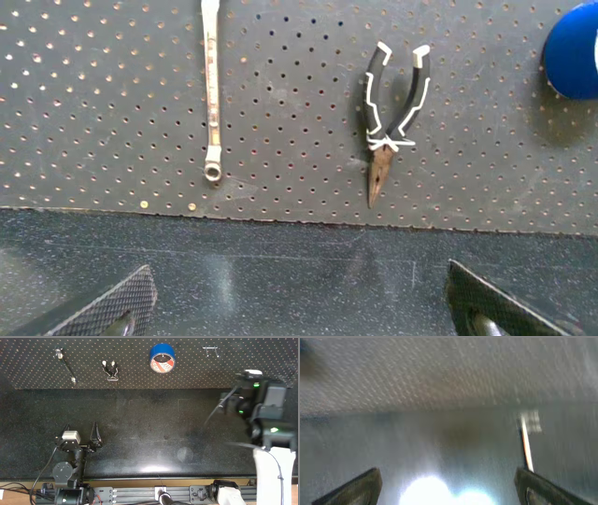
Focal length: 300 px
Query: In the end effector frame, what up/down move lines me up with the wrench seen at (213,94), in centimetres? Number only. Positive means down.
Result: -0.9
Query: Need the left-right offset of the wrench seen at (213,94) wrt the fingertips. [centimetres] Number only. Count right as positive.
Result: -9.0
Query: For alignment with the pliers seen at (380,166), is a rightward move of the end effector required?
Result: yes
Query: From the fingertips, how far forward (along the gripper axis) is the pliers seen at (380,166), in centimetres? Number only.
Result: 21.6
